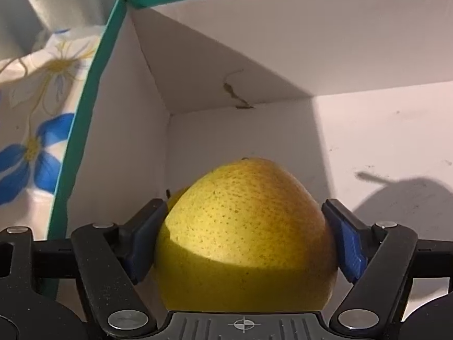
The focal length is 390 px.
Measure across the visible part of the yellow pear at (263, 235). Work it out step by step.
Physical size ≈ 5.3 cm
Opposite edges: (158, 235), (332, 235)
Apparent size = 332 − 158 = 174 px
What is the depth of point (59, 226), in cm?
12.1
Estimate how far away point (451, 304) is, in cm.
6.1
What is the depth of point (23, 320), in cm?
5.5
